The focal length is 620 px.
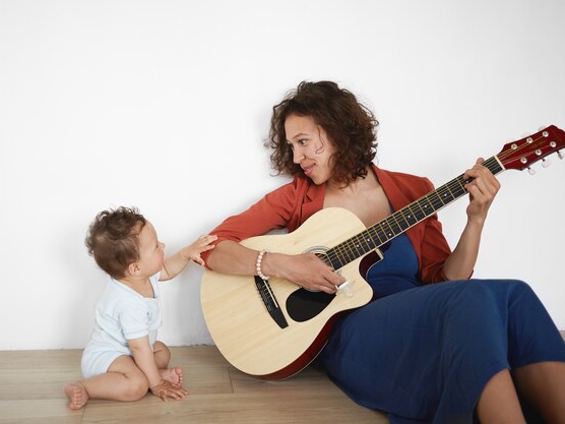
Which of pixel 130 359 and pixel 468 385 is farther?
pixel 130 359

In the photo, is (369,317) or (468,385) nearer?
(468,385)

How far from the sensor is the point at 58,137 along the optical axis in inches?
89.3

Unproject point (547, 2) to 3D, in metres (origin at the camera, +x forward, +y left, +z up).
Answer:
(2.54, -1.09, 0.86)

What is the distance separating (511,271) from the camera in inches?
104

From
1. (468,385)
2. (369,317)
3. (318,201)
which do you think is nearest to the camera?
(468,385)

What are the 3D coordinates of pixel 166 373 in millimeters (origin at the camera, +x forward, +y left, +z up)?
(2033, 383, -532)

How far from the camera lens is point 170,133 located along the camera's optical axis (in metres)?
2.33

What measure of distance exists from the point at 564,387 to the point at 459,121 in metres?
1.34

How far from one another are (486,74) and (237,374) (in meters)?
1.56

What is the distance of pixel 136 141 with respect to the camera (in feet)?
7.60

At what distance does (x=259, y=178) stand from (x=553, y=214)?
4.23 ft

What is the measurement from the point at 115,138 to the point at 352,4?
104cm

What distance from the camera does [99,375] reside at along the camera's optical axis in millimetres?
1895

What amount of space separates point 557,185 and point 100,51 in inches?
76.6

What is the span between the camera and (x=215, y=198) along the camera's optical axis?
239 centimetres

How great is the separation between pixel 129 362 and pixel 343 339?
675mm

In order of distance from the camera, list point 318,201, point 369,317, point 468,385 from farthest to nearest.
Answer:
point 318,201, point 369,317, point 468,385

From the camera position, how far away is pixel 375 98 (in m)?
2.46

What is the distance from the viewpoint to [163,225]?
7.76ft

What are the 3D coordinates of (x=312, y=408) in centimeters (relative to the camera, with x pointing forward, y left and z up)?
(187, -9, -59)

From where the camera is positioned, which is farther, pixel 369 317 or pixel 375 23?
pixel 375 23

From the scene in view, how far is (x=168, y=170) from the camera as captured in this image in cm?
235
